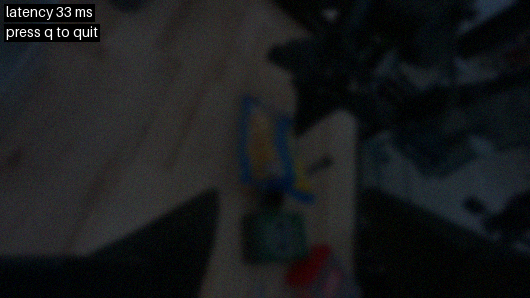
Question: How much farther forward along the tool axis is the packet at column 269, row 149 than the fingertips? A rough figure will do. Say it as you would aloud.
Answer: Twenty-three centimetres

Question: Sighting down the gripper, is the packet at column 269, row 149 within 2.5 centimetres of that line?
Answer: Nope

